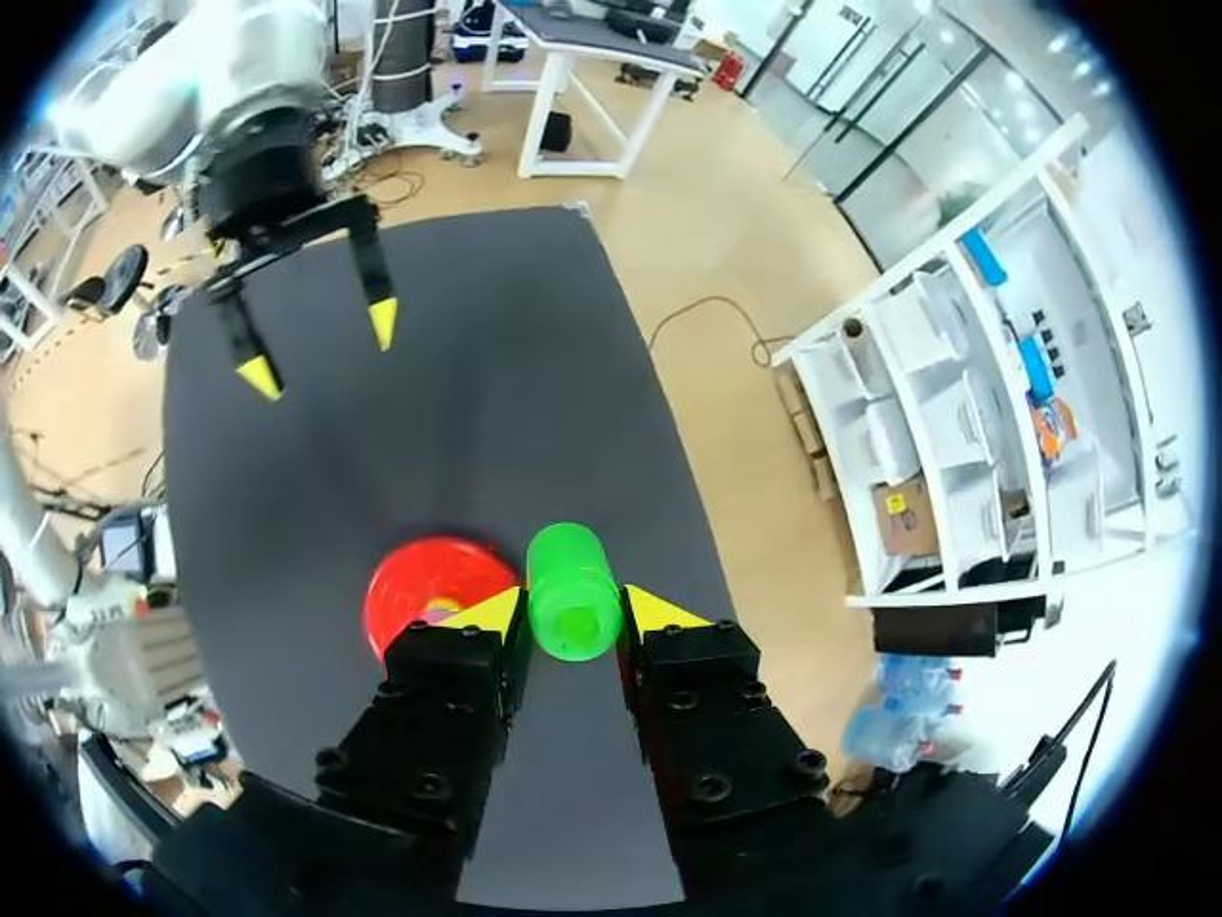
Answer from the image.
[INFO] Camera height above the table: 43.6 cm
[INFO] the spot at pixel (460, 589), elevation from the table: 2.3 cm
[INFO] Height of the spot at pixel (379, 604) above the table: 2.2 cm
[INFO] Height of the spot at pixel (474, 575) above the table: 2.2 cm
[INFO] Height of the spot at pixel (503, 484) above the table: 0.0 cm
